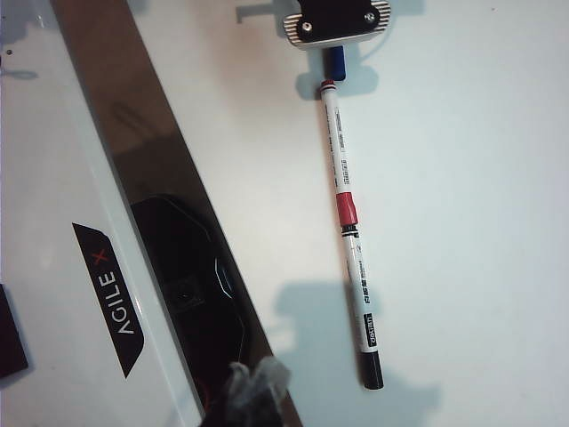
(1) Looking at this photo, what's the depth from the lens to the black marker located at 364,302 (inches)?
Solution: Approximately 14.5 inches.
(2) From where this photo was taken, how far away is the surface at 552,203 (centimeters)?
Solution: Approximately 39.8 centimeters.
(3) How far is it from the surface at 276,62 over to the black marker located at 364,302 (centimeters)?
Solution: Approximately 25.3 centimeters.
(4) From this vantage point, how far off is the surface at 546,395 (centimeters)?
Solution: Approximately 37.1 centimeters.
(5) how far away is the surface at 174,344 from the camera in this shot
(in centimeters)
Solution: Approximately 38.0 centimeters.
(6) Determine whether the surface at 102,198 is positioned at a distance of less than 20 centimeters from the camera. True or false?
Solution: False.
